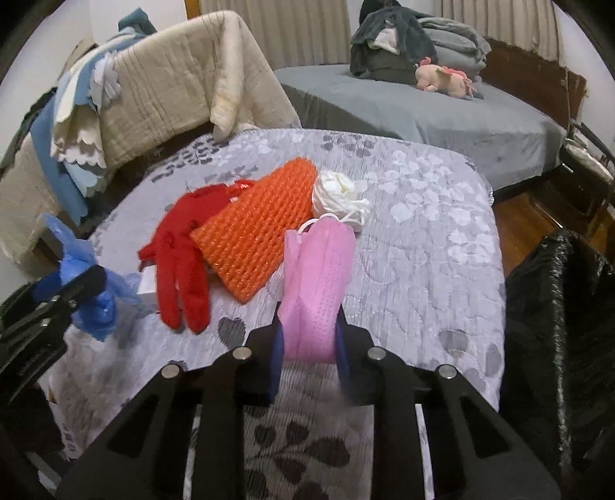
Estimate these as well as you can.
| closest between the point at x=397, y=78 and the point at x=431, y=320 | The point at x=431, y=320. |
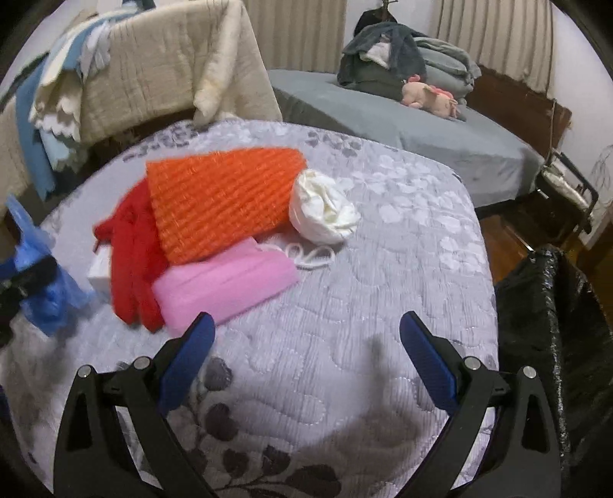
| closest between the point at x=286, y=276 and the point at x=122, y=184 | The point at x=286, y=276. |
